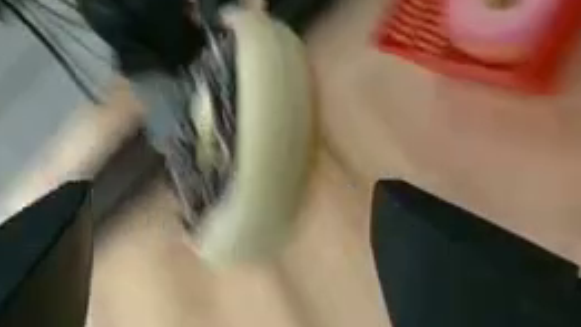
Give me the depth of the spot at pixel (x=381, y=210). Answer in a sentence. It's 10.9 cm away.
Guess how far the spot at pixel (x=553, y=30) is from the lens. Tell me briefly. Approximately 46.1 cm.
Checking: how far is the spot at pixel (x=143, y=323) from my camera right now? Answer in a sentence. The depth is 61.1 cm.
Work out how far the spot at pixel (x=383, y=172) is from the camera's viewpoint. Tell me briefly. About 52.6 cm from the camera.
